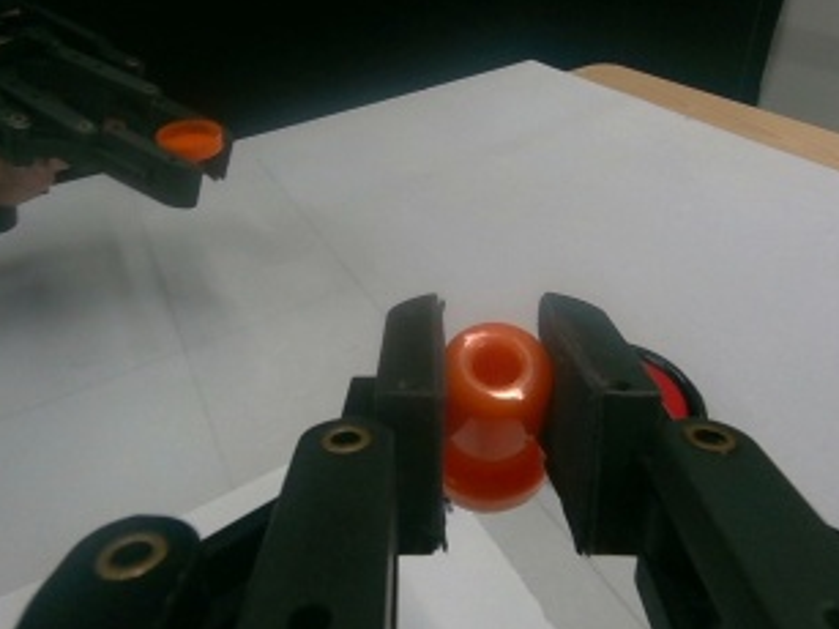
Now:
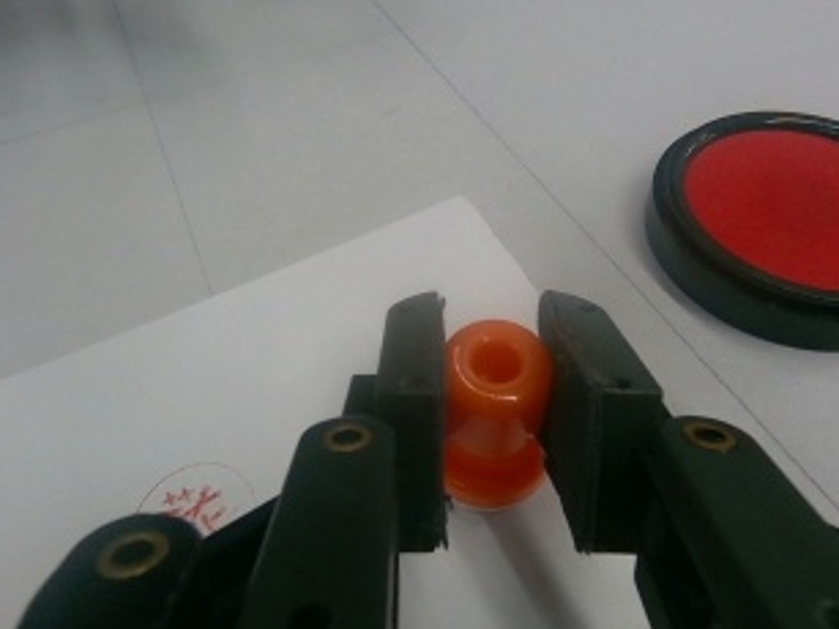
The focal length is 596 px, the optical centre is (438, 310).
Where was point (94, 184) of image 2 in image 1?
[150, 414]
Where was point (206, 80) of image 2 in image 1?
[225, 331]
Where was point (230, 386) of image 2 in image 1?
hidden
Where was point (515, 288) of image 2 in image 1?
hidden
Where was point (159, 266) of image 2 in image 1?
[197, 471]
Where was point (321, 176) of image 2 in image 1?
[304, 399]
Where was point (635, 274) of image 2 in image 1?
hidden
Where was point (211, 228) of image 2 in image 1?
[232, 441]
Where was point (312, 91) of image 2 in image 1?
[299, 335]
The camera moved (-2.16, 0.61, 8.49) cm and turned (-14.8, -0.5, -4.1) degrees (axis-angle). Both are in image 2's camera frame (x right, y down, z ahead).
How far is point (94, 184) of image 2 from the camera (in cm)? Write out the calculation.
In image 1: (150, 414)
Lens distortion: small
With the camera's turn undone = (150, 414) rotated by (14.8, 0.5, 4.1) degrees = (157, 238)
Disparity in x = 157 - 94 = 63 px
Pixels from centre = 157 - 438 = -281 px
Depth = (focal length * move right - pixels from centre * move ahead) / disparity = (596 * (-2.16) - (-281) * 8.49) / 63 = (-1287.36 - (-2385.69)) / 63 = 1098.33 / 63 = 17.4 cm
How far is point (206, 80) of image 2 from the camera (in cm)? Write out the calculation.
In image 1: (225, 331)
Lens distortion: small
With the camera's turn undone = (225, 331) rotated by (14.8, 0.5, 4.1) degrees = (230, 159)
Disparity in y = 159 - 80 = 79 px
Pixels from centre = 159 - 310 = -151 px
Depth = (focal length * move down - pixels from centre * move ahead) / disparity = (596 * 0.61 - (-151) * 8.49) / 79 = (363.56 - (-1281.99)) / 79 = 1645.55 / 79 = 20.8 cm
